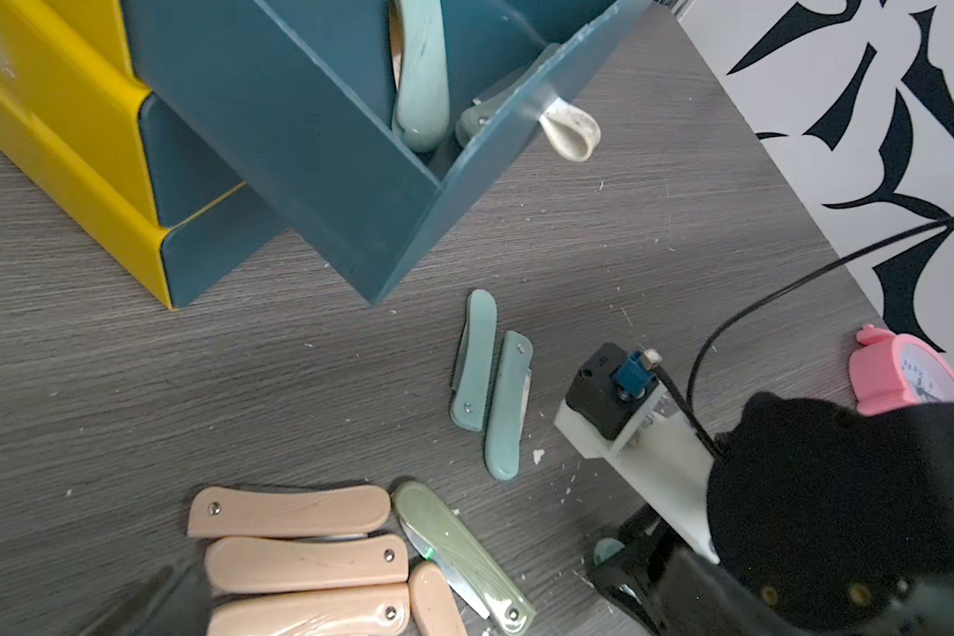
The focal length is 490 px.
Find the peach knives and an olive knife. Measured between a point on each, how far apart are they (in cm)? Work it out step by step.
Peach knives: pixel (293, 508), depth ≈ 25.0 cm
Olive knife: pixel (461, 553), depth ≈ 27.0 cm
Difference across the image ≈ 9.3 cm
Depth difference = 27.0 − 25.0 = 2.0 cm
Total distance = √(difference across the image² + depth difference²) = √(9.3² + 2.0²) = 9.5 cm
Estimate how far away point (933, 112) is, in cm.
55.4
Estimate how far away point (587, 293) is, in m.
0.410
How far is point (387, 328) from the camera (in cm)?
32.6
